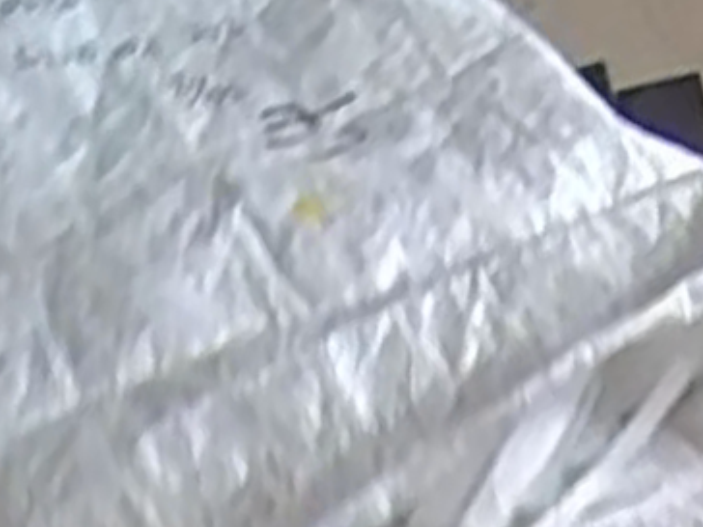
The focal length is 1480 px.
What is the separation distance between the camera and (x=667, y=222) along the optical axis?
791 millimetres

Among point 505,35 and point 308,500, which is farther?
point 505,35

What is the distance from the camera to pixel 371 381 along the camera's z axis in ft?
2.450

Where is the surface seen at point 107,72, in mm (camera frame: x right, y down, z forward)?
(-174, -136, 1056)

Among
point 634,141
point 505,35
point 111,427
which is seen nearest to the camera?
point 111,427

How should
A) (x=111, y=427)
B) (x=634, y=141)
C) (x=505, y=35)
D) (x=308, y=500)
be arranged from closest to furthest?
1. (x=308, y=500)
2. (x=111, y=427)
3. (x=634, y=141)
4. (x=505, y=35)

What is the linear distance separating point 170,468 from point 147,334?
0.368 feet

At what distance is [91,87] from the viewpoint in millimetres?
1043

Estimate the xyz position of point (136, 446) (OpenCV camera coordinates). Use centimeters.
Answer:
(-10.9, 9.3, 74.2)

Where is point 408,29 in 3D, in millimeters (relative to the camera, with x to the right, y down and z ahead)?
(39, -163, 1043)

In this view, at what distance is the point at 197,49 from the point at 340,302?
32.0cm

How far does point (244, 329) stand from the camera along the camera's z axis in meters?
0.820

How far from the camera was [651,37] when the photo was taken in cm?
128.4

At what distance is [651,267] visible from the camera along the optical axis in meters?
0.765

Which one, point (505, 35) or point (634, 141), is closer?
point (634, 141)

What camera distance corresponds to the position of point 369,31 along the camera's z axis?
1.056 meters

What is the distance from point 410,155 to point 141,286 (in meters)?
0.193

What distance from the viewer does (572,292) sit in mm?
765

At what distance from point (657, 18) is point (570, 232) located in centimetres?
56.0

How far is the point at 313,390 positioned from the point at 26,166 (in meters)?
0.314

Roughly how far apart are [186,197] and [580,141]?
23.9cm

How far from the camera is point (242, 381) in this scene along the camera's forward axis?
0.754 m
